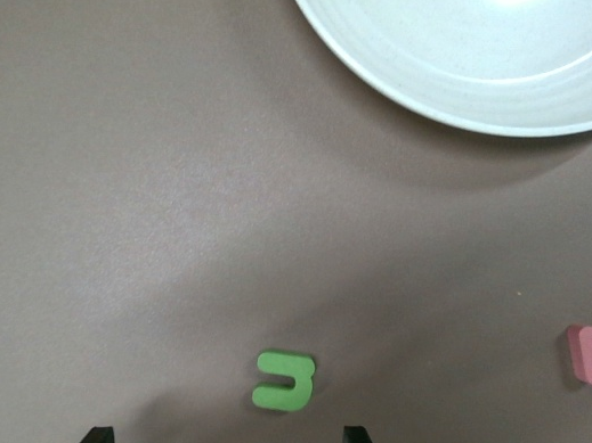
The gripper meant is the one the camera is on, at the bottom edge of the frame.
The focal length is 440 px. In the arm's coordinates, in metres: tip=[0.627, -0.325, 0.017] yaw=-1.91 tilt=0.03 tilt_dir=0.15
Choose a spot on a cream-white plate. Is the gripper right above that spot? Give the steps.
Cream-white plate: pixel (493, 64)
Going straight down, the gripper lands at: (233, 414)
Error right in the image ≈ 0.109 m
Error up in the image ≈ 0.143 m
Image right, in the arm's axes = (cos(yaw), sin(yaw)) = (cos(-1.91), sin(-1.91)) = (-0.333, -0.943)
Image up, in the arm's axes = (-sin(yaw), cos(yaw)) = (0.943, -0.333)
Move = error right · image right + error up · image up = 0.109 · (-0.333, -0.943) + 0.143 · (0.943, -0.333) = (0.099, -0.150) m
Goal = tip + move = (0.627, -0.325) + (0.099, -0.150) = (0.726, -0.475) m
Distance to move = √(0.099² + (-0.150)²) = 0.180 m
Lined up (within 0.02 m)? 0.180 ≥ 0.02, so no
